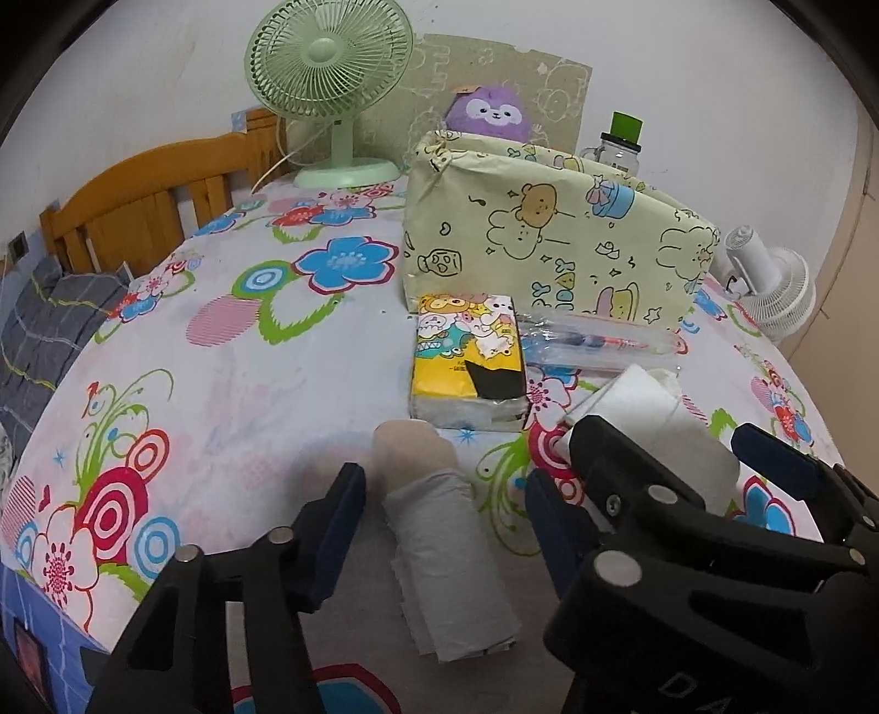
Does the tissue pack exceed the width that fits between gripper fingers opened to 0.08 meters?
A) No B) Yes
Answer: A
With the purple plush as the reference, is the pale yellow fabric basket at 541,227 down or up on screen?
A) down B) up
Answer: A
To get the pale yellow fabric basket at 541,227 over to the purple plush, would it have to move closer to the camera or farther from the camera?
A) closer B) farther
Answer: B
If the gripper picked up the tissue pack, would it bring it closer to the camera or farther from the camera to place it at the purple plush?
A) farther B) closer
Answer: A
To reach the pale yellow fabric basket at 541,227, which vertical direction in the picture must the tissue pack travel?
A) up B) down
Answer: A
